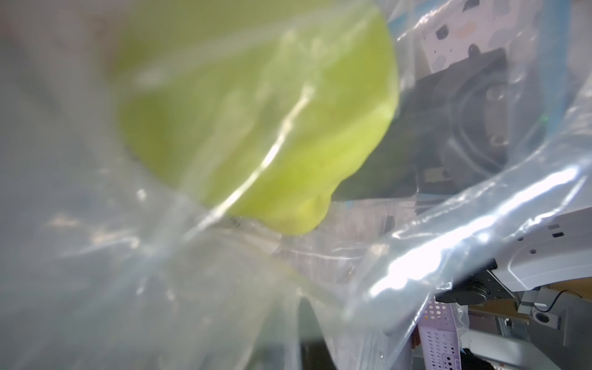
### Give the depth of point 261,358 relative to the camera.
It's 6 centimetres away.

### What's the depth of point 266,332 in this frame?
Close to 7 centimetres.

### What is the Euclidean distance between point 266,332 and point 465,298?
Looks like 34 centimetres.

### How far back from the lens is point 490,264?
About 26 centimetres.

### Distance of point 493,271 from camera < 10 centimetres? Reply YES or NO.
NO

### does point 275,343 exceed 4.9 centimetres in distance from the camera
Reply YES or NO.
YES

